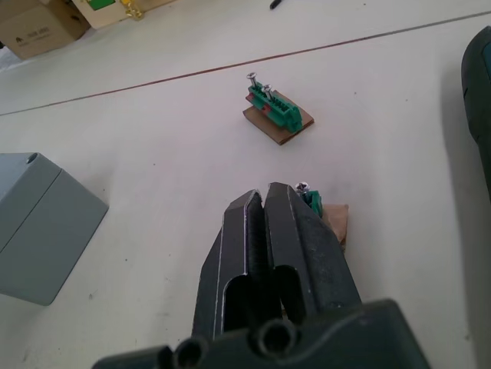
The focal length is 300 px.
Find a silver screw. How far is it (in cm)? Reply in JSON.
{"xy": [251, 76], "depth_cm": 18.1}
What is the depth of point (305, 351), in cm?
4.6
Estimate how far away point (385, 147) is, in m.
0.156
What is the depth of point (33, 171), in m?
0.154
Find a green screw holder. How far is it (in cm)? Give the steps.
Location: (284, 113)
Edges: (264, 114), (278, 96)
Size in the image = sqrt((278 - 264)^2 + (114 - 96)^2) = 23 px
True size ≈ 1.3 cm
Depth = focal length * true size / size in the image = 300 * 1.3 / 23 = 17.0 cm
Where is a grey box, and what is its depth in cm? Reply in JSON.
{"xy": [50, 215], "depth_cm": 16.3}
